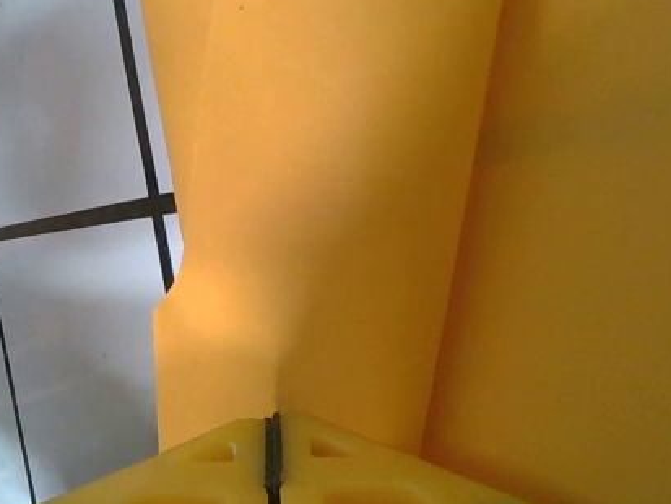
**Question:** Looking at this photo, what's the depth of pixel x=31, y=277? A rough figure will do. Don't use digits.
**Answer:** one hundred sixty-eight millimetres

**Question:** Pixel x=34, y=472 and pixel x=343, y=171: which is further from the camera?
**Answer:** pixel x=34, y=472

**Question:** Let me know the depth of pixel x=244, y=202. A rough figure will do. Don't use digits.
**Answer:** eighty-nine millimetres

**Question:** Range to pixel x=273, y=251? A rough figure will do. Don't use digits.
**Answer:** eighty-eight millimetres

**Question:** Camera-to-pixel x=145, y=496 range? A rough figure will do. Don't use digits.
**Answer:** sixty-nine millimetres

**Question:** What is the distance between pixel x=34, y=472 and pixel x=257, y=56, measured point to point? A rough figure will do. Don't use digits.
**Answer:** one hundred sixty-eight millimetres

